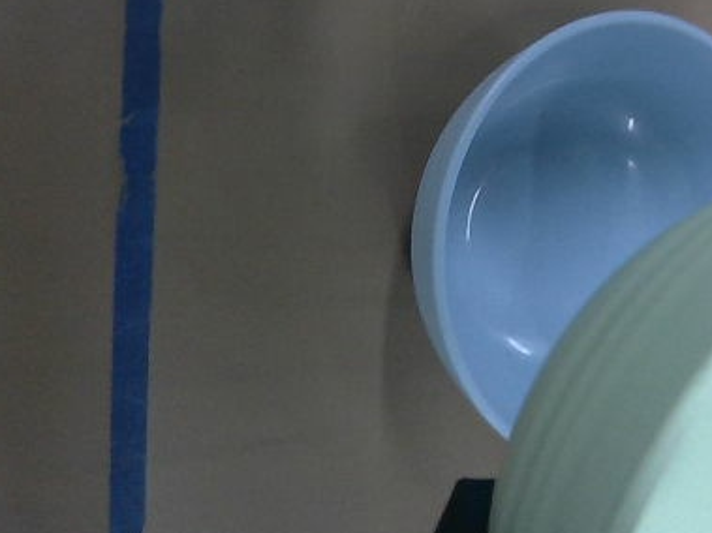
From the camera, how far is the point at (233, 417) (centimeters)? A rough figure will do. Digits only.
27

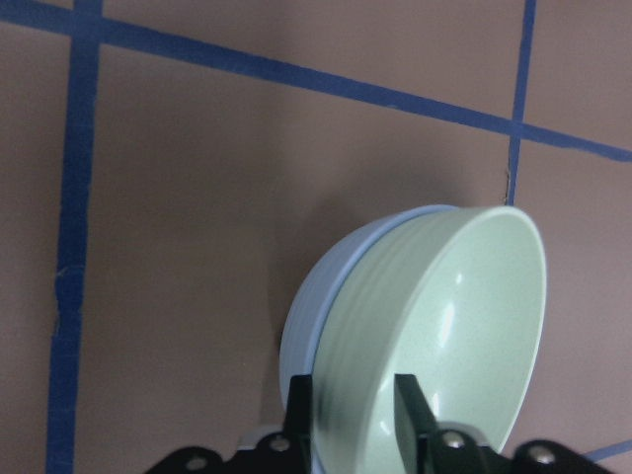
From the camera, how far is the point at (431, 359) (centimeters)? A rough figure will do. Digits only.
24

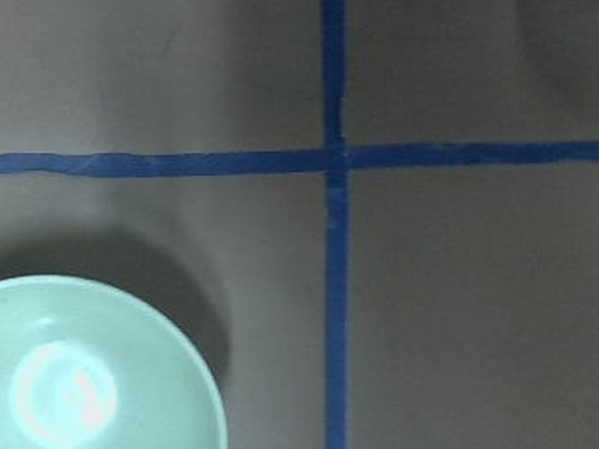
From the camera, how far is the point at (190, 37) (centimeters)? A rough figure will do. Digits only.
34

